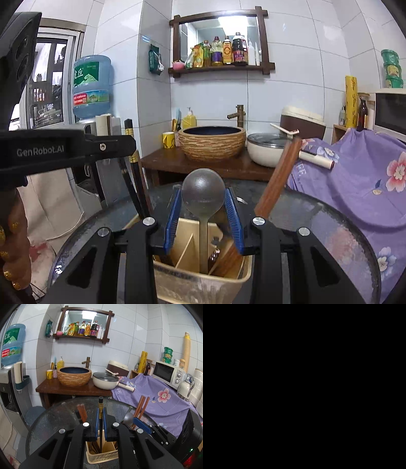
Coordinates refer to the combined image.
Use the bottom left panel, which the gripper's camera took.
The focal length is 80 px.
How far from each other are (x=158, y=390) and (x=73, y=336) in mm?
1204

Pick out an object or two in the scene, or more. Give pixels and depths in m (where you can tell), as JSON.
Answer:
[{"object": "round glass table", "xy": [53, 418]}, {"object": "beige utensil caddy", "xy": [101, 455], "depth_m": 0.136}, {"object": "black chopstick", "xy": [101, 405], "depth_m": 0.125}]

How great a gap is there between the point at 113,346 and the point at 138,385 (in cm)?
65.5

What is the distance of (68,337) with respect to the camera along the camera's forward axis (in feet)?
2.61

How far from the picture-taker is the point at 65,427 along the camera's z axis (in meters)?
0.33

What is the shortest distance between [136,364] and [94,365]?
71.7cm

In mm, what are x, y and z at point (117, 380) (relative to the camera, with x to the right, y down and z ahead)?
(167, -99, 796)

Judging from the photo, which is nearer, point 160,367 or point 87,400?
point 87,400

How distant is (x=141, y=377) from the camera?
99.1 centimetres

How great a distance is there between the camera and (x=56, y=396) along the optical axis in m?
0.88

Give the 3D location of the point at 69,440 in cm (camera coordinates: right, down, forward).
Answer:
(-3.3, 5.3, 6.4)

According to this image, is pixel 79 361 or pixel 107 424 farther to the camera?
pixel 79 361

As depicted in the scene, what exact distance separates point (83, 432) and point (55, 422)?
1.244 ft

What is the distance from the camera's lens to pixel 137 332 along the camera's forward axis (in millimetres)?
951

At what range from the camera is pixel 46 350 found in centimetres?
67.1

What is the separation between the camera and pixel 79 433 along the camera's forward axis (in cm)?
6.5

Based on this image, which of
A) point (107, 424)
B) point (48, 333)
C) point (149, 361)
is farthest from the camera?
point (149, 361)

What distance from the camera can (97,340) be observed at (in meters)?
0.91
